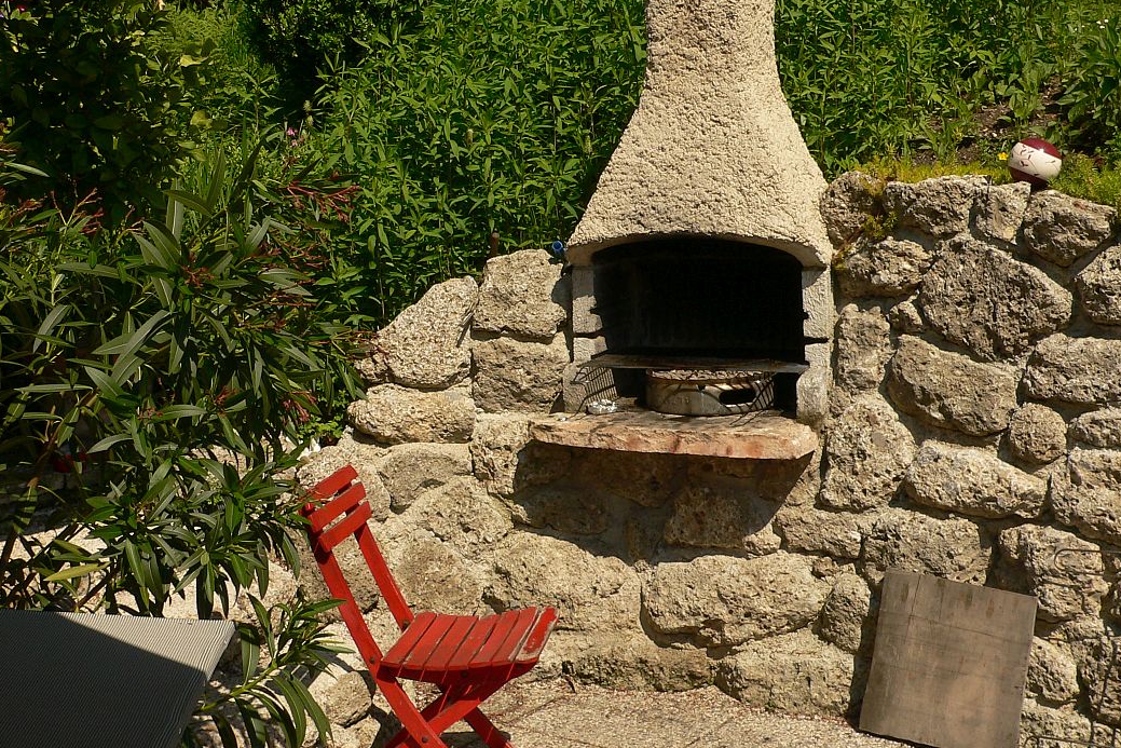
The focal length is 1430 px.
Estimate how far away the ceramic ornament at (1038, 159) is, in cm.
379.0
